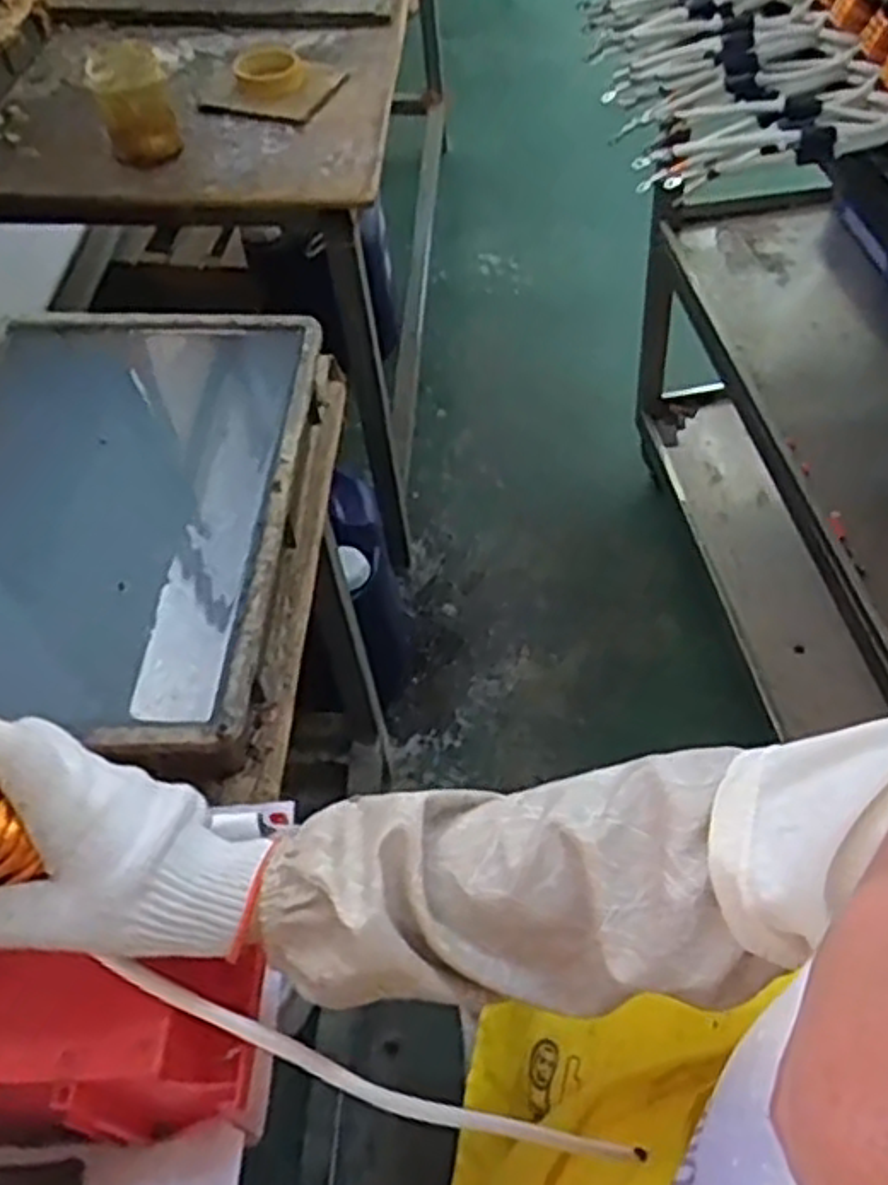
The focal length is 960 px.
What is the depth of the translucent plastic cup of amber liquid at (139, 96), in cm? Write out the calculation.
Edges: (109, 41), (159, 165)
True size ≈ 16.3 cm
Size in pixels = sqrt((159 - 109)^2 + (165 - 41)^2) = 134 px
Distance from the camera = focal length * true size / size in pixels = 960 * 16.3 / 134 = 116.8 cm
